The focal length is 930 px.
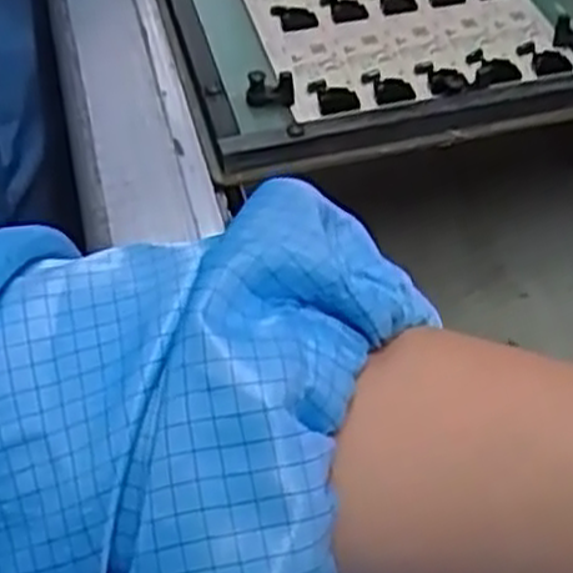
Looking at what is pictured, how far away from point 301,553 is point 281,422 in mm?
25

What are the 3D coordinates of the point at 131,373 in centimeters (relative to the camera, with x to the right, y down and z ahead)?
(-3.3, 1.9, 20.3)

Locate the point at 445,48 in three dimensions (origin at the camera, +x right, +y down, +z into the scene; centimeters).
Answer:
(7.1, -10.6, 41.2)

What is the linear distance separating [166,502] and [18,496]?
0.155 ft

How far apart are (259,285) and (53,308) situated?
54 millimetres

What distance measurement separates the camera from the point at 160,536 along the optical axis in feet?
0.574

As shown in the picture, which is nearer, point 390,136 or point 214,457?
point 214,457

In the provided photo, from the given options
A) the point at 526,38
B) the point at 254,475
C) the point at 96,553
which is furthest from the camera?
the point at 526,38

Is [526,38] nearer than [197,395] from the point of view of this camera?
No

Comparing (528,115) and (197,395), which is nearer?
(197,395)

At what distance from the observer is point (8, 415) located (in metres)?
0.208

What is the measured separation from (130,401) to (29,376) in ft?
0.083

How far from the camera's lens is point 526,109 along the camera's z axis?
0.370 meters

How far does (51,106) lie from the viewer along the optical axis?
0.769m

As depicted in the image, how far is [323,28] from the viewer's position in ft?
1.391

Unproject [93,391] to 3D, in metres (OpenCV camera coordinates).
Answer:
(-0.042, 0.023, 0.205)

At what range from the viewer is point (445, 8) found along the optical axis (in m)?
0.430

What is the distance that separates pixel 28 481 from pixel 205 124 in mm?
206

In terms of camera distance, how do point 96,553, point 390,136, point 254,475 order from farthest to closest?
point 390,136, point 96,553, point 254,475

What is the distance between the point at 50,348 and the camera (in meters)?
0.211

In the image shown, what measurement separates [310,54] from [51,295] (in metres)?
0.230

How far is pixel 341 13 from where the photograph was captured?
1.413ft

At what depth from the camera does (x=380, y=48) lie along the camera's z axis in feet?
1.354
